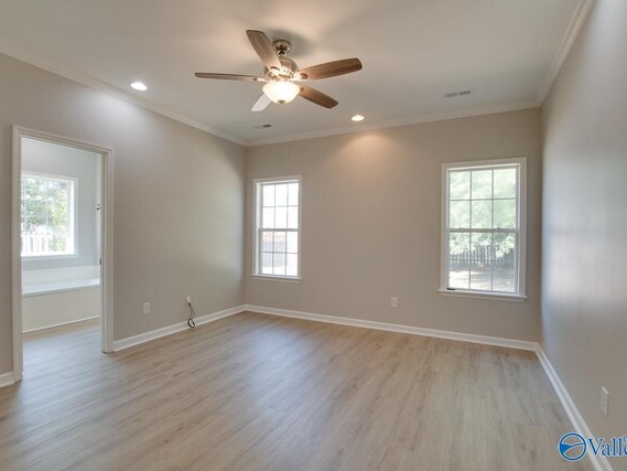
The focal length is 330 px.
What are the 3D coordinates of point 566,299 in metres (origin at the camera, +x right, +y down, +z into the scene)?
(1.98, 0.50, 2.56)

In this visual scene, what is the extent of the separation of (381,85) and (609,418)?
3.10 metres

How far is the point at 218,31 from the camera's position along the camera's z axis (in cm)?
247

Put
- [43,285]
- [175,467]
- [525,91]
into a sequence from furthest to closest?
[43,285] > [525,91] > [175,467]

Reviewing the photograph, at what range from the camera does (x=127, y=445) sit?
200cm

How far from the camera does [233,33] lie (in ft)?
8.15

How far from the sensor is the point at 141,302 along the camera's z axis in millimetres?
3846

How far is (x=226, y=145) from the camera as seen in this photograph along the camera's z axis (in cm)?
509

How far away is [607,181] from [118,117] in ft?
13.9

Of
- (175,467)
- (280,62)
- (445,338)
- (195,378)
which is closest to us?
(175,467)

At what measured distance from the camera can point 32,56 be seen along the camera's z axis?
2.81 m

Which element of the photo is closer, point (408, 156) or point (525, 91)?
point (525, 91)

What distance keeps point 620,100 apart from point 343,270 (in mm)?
3496

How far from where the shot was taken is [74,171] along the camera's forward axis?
17.8 feet

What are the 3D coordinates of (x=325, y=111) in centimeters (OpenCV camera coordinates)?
(15, -155, 410)

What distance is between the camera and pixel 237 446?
201cm

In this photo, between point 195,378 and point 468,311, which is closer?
point 195,378

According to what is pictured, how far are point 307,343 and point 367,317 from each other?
1.08 meters

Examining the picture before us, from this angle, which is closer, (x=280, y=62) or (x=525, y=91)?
(x=280, y=62)

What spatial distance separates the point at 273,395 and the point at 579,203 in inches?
105

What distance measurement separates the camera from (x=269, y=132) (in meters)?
5.00

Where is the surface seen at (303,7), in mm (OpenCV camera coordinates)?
(-66, -1532, 2196)

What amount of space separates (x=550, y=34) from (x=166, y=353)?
176 inches
